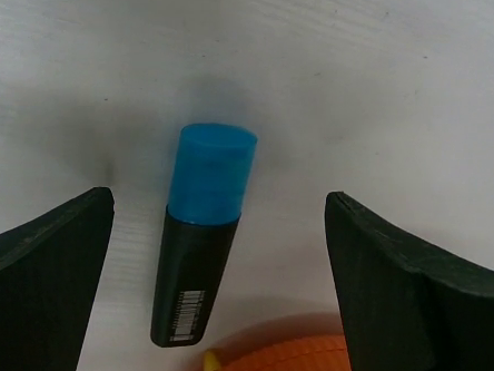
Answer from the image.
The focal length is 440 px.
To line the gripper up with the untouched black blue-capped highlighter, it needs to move 5 millimetres to the left.
